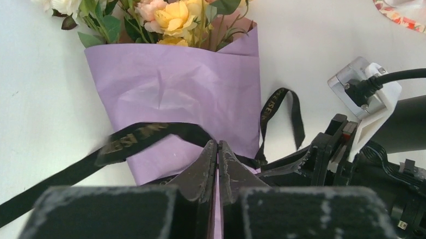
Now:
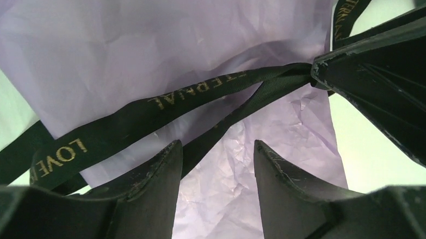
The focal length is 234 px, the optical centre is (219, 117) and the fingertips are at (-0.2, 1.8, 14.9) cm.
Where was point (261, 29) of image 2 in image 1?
[226, 115]
